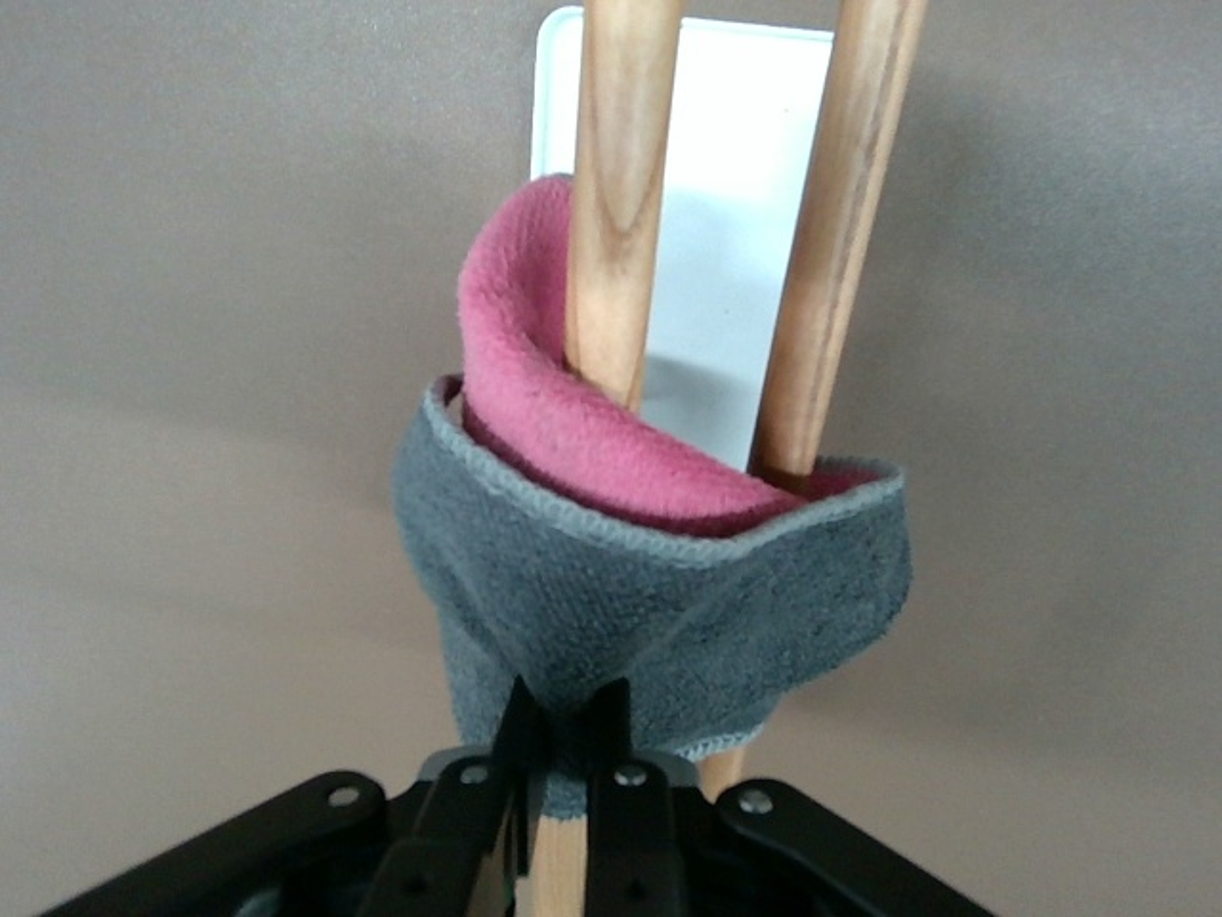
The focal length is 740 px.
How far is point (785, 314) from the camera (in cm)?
15.6
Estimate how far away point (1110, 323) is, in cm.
24.9
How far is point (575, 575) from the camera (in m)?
0.127
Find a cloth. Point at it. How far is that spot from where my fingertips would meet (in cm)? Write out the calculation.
Where the fingertips would meet: at (570, 746), depth ≈ 16.4 cm
Cloth: at (587, 553), depth ≈ 12.4 cm
Forward = object depth - fingertip depth = 12.4 - 16.4 = -4.0 cm
Right of the fingertips ≈ 0.5 cm
Down from the fingertips ≈ -4.8 cm
Total distance = √(forward² + right² + down²) = √((-4.0)² + 0.5² + (-4.8)²) = 6.3 cm
